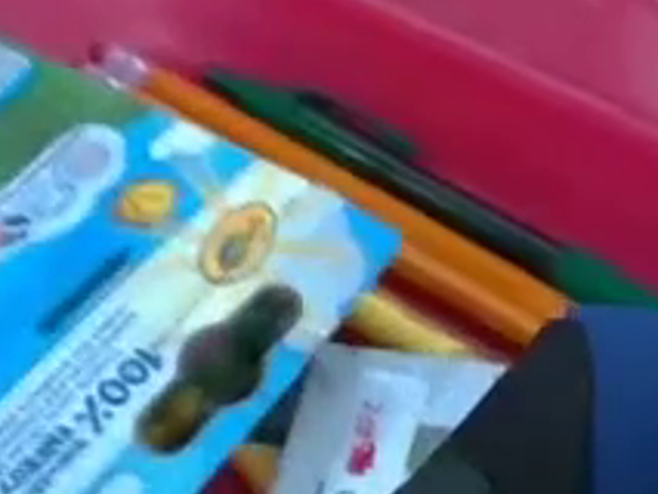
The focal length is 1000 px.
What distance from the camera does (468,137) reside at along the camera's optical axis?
217 millimetres

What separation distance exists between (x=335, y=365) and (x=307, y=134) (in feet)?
0.24

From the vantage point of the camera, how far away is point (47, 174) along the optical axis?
18.9 centimetres

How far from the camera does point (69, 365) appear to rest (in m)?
0.16

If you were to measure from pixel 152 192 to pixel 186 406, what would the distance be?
0.139 ft

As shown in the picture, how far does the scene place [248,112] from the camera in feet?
0.78

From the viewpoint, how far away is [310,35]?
0.753 ft

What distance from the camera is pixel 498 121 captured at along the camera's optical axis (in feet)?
0.69

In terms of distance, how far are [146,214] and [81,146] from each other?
0.91 inches

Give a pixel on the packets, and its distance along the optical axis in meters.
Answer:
(63, 294), 0.169 meters

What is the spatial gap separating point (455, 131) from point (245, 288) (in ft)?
0.24

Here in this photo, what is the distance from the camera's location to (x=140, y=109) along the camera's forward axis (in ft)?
0.64

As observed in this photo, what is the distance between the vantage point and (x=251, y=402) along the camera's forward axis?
157mm

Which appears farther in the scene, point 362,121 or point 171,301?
point 362,121

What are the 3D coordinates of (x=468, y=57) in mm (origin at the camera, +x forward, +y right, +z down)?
(206, 29, -40)

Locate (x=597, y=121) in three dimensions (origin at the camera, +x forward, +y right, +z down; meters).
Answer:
(0.195, 0.054, -0.025)

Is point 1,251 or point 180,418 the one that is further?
point 1,251

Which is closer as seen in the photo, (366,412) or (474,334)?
(366,412)
